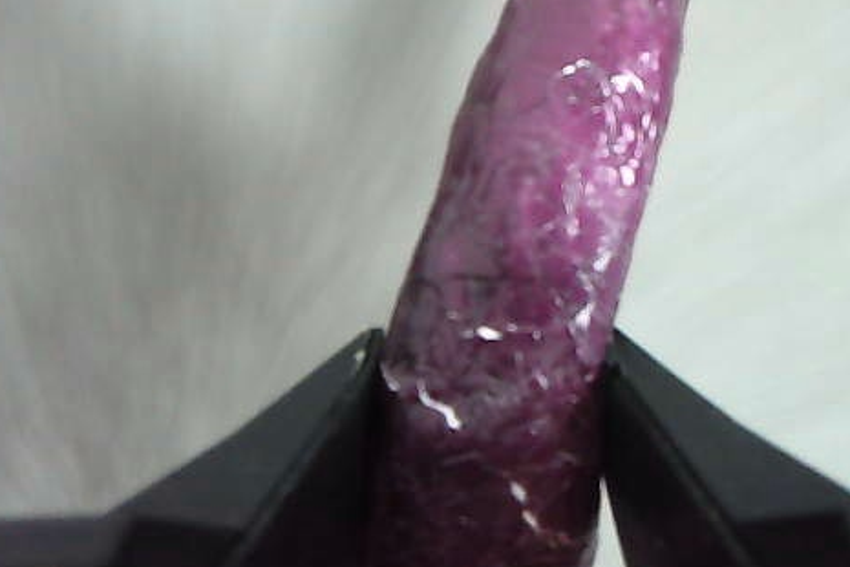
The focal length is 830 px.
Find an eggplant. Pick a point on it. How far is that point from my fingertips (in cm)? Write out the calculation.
Where the fingertips would meet: pixel (487, 354), depth ≈ 13.3 cm
Eggplant: pixel (554, 222), depth ≈ 10.4 cm
Ahead = object depth − fingertip depth = 10.4 − 13.3 = -2.9 cm
Right of the fingertips ≈ 0.9 cm
Down from the fingertips ≈ -2.2 cm
Straight-line distance = √(ahead² + right² + down²) = √((-2.9)² + 0.9² + (-2.2)²) = 3.7 cm
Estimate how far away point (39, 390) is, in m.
0.18
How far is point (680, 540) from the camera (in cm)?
8.8
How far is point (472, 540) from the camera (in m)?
0.10
